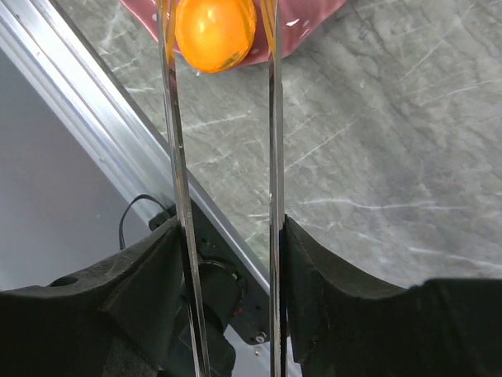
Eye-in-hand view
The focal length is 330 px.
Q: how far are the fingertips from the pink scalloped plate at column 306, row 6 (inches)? 6.4
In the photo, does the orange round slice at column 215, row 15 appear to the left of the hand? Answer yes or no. Yes.
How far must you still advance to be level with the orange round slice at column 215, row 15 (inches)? 5.6
